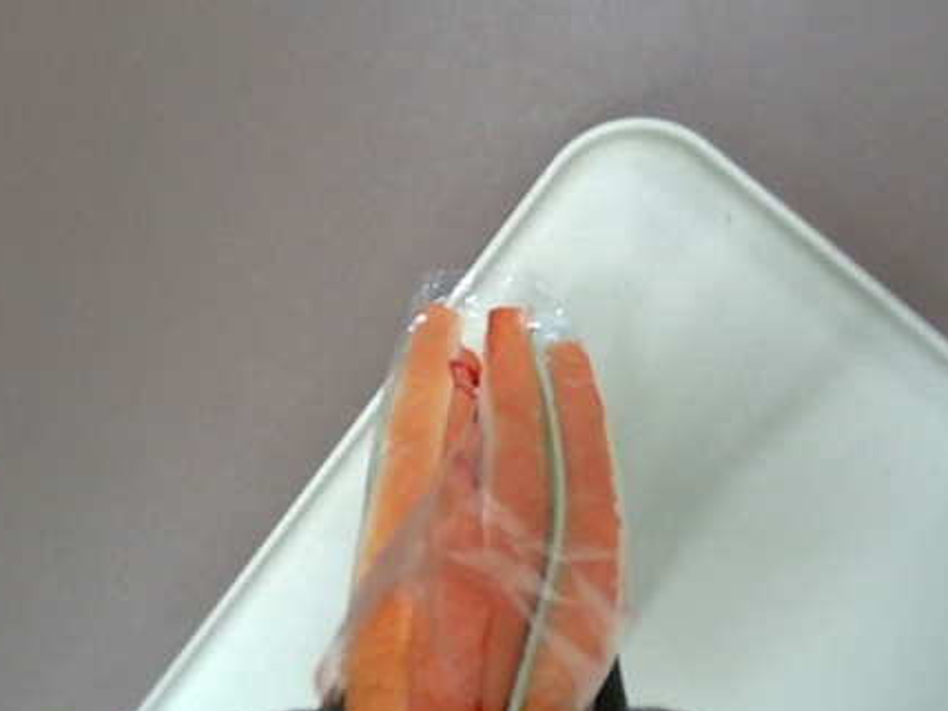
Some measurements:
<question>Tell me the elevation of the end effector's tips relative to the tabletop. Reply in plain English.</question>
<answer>The tool tip's height over the tabletop is 15 centimeters.</answer>
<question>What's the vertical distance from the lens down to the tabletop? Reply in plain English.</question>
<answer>The lens's height over the tabletop is 29 centimeters.</answer>
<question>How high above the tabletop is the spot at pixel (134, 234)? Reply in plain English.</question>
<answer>Measured up from the tabletop, the spot at pixel (134, 234) is at 0 centimeters.</answer>
